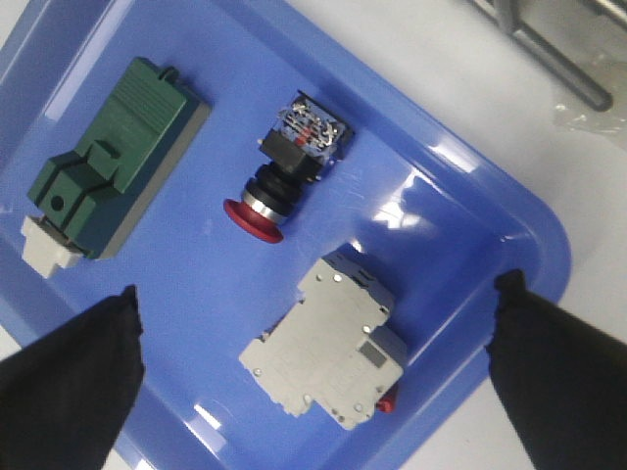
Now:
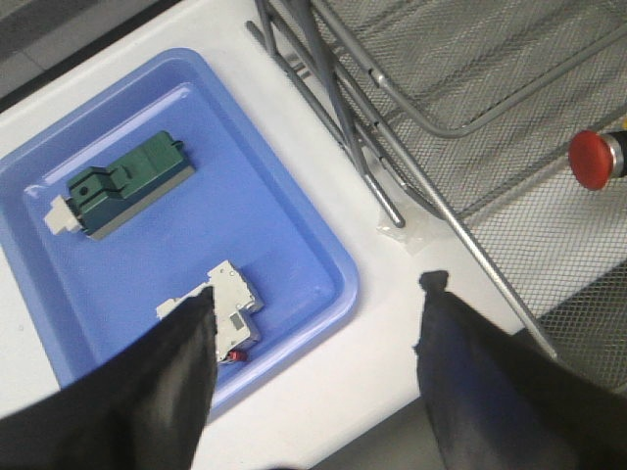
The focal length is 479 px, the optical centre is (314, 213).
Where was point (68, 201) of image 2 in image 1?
[42, 221]
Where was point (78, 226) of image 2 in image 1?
[75, 256]
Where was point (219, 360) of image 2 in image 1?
[365, 419]
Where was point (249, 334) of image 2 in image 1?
[400, 370]
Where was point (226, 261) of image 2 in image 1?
[321, 261]
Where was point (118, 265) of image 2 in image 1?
[156, 284]
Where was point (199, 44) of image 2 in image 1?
out of view
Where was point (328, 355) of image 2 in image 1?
hidden
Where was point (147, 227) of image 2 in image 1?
[174, 218]
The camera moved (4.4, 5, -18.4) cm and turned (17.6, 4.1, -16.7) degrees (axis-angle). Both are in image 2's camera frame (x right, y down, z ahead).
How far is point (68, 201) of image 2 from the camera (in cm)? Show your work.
Same point in image 1: (42, 221)
Lens distortion: small
Corrected for the turn = (42, 221) rotated by (-17.6, -4.1, 16.7) degrees = (-26, 283)
Shift in x = -26 − 68 = -94 px
Pixels from centre = -26 − 314 = -340 px
Depth = (focal length × move right − pixels from centre × move ahead) ÷ shift = (479 × 4.4 − (-340) × (-18.4)) ÷ (-94) = (2107.6 − 6256) ÷ (-94) = -4148.4 ÷ (-94) = 44.1 cm
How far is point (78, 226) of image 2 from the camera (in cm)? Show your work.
Same point in image 1: (75, 256)
Lens distortion: small
Corrected for the turn = (75, 256) rotated by (-17.6, -4.1, 16.7) degrees = (-9, 330)
Shift in y = 330 − 226 = 104 px
Pixels from centre = 330 − 213 = 117 px
Depth = (focal length × move down − pixels from centre × move ahead) ÷ shift = (479 × 5 − 117 × (-18.4)) ÷ 104 = (2395 − (-2152.8)) ÷ 104 = 4547.8 ÷ 104 = 43.7 cm
